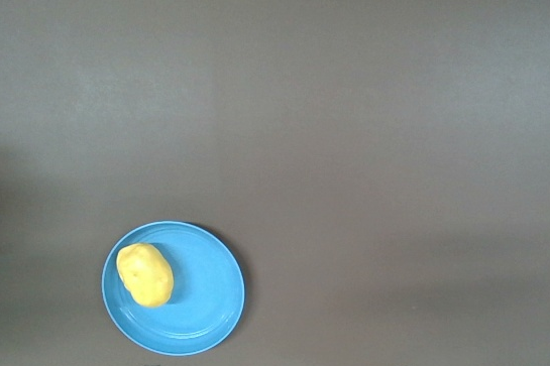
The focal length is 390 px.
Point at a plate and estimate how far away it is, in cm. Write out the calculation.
Position in the image: (200, 315)
Edges: (102, 288), (243, 288)
Size in the image = 243 - 102 = 141 px
True size: about 19.7 cm
Depth = focal length * true size / size in the image = 390 * 19.7 / 141 = 54.5 cm
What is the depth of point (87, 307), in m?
0.570
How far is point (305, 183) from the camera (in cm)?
53.5
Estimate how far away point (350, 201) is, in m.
0.540
